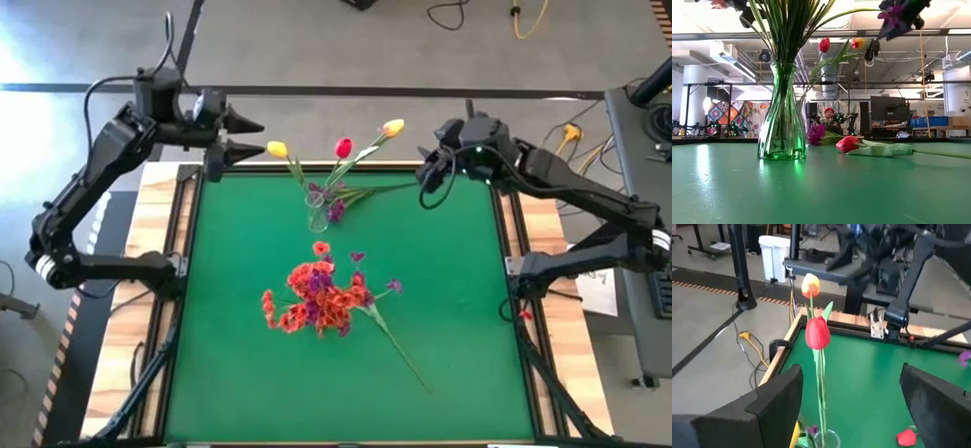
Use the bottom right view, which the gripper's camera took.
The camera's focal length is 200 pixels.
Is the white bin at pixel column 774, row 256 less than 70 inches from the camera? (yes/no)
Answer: No.
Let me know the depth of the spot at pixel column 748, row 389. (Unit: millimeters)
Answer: Around 1566 millimeters.
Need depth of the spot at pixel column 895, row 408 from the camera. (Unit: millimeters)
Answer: Around 546 millimeters.
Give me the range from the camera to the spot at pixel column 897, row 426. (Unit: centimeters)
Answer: Around 50 centimeters.
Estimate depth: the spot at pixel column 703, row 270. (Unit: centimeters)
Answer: Around 324 centimeters.
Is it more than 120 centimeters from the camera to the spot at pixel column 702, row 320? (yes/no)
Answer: Yes.
